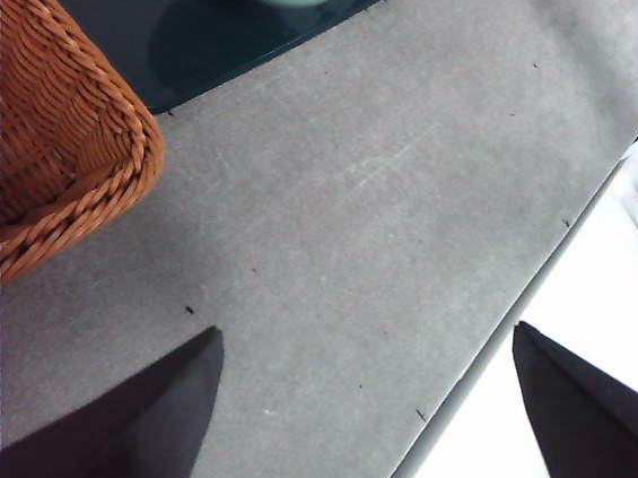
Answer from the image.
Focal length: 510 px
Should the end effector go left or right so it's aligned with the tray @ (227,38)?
left
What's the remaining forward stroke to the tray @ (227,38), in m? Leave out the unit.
0.266
